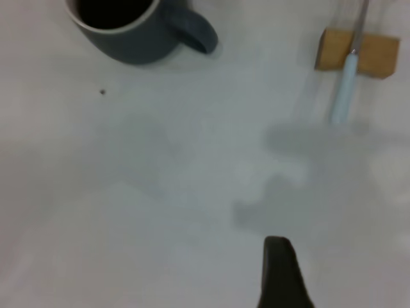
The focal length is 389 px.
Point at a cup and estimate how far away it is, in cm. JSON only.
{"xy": [139, 34], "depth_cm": 31.3}
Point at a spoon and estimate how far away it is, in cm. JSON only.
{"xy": [344, 89], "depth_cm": 31.2}
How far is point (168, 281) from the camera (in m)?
0.37
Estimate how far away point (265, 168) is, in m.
0.36
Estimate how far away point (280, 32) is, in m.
0.37
